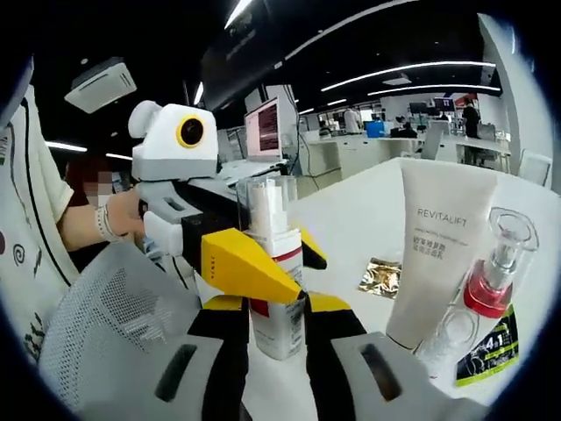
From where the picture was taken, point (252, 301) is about 9.9 cm away.
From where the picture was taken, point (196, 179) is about 15.3 cm away.
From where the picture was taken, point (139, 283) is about 19.3 cm away.
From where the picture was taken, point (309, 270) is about 29.7 cm away.
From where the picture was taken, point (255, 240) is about 9.2 cm away.
